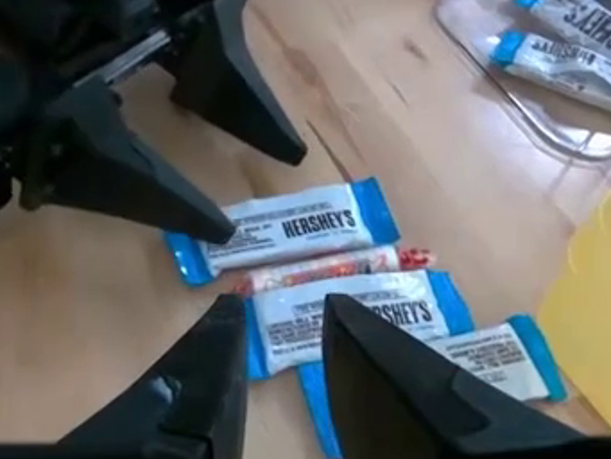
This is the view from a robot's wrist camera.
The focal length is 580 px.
1. For this image, is the surface at (33, 17) less than 39 cm away from the camera?
yes
2. What is the true 3D distance from the surface at (470, 121) to the surface at (33, 17) (centimeters)?
Just about 21.3 cm.
3. Depth reading at the surface at (601, 196) (centimeters)?
Roughly 28.9 cm.
4. Distance of the surface at (585, 271) from the lens (centimeters)?
It's 20.3 cm away.
5. For this image, is the surface at (520, 370) less than 16 cm away from the camera?
no
6. Tell me the distance between the camera and the surface at (427, 456). (in centimeters)
About 6.8 cm from the camera.
